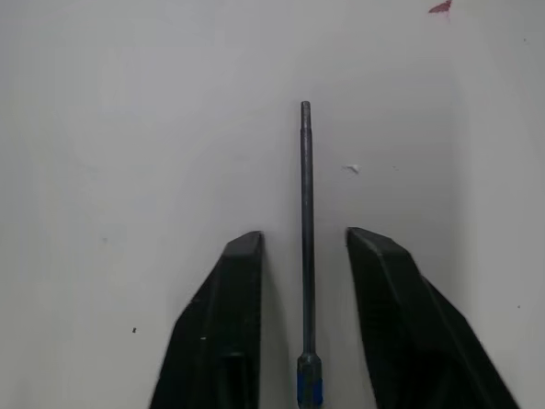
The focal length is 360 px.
Q: distance between the spot at (x=172, y=210) and the spot at (x=191, y=319), in centimeters?
Answer: 4.3 centimetres.
Q: distance between the spot at (x=147, y=326) and the spot at (x=361, y=164), in centimeters?
Answer: 7.6 centimetres.
Q: distance between the spot at (x=374, y=407) and the spot at (x=203, y=111), in centimeters?
Answer: 9.3 centimetres.
Give the depth of the spot at (x=172, y=210) relative to the camera. (in centimeters)
Answer: 10.2 centimetres.
Depth to the spot at (x=203, y=111), please. (in centimeters)
Answer: 10.3 centimetres.
Looking at this photo, what's the depth of the spot at (x=374, y=407), in centimeters?
Answer: 9.3 centimetres.
Depth ordering question: the spot at (x=191, y=319) in front of the spot at (x=147, y=326) relative to the camera?
Answer: Yep.
